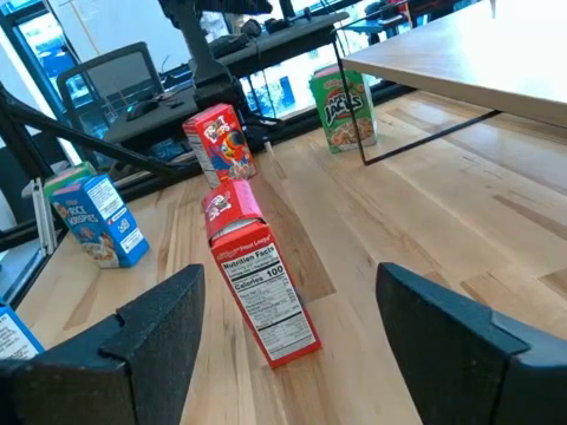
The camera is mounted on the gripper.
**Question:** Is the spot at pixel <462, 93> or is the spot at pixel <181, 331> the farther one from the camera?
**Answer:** The spot at pixel <462, 93>.

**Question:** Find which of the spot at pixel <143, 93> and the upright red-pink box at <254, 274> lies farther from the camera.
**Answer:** The spot at pixel <143, 93>.

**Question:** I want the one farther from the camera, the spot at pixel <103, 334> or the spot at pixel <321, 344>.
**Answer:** The spot at pixel <321, 344>.

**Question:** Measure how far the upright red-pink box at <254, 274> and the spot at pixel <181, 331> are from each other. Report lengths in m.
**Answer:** About 0.164 metres.

